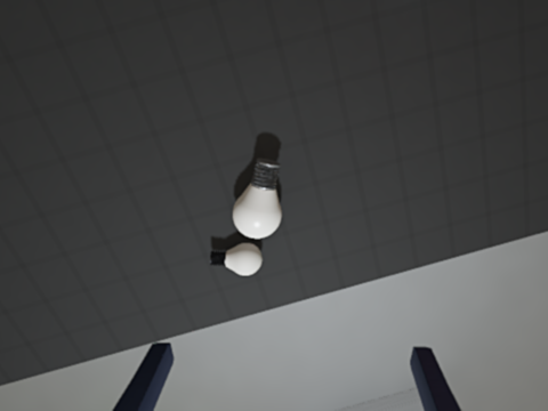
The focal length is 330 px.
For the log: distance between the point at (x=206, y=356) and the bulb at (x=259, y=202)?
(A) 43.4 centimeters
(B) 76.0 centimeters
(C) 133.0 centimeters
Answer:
(C) 133.0 centimeters
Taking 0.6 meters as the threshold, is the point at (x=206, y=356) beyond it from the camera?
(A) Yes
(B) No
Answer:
(A) Yes
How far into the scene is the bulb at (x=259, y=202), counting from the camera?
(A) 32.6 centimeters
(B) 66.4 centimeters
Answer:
(A) 32.6 centimeters
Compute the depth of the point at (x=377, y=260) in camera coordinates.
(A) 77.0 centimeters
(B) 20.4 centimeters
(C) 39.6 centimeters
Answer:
(C) 39.6 centimeters
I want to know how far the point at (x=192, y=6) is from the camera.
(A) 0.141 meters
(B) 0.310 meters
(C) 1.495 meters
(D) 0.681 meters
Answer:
(B) 0.310 meters
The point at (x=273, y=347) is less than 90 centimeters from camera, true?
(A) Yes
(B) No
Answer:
(B) No
